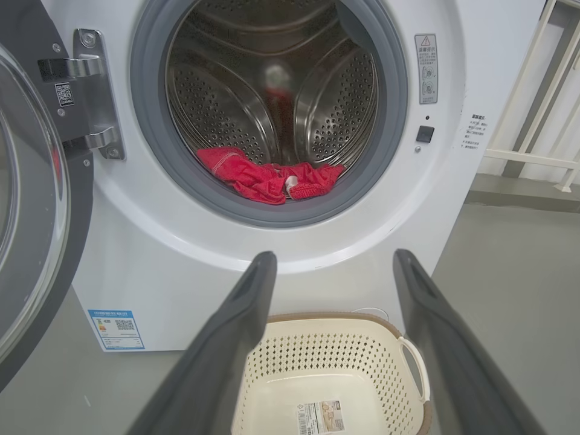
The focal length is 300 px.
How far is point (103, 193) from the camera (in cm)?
37.9
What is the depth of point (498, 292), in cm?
86.3
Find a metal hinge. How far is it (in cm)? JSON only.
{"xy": [87, 65], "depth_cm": 30.0}
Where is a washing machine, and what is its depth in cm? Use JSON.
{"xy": [101, 88], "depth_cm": 32.1}
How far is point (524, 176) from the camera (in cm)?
153.3
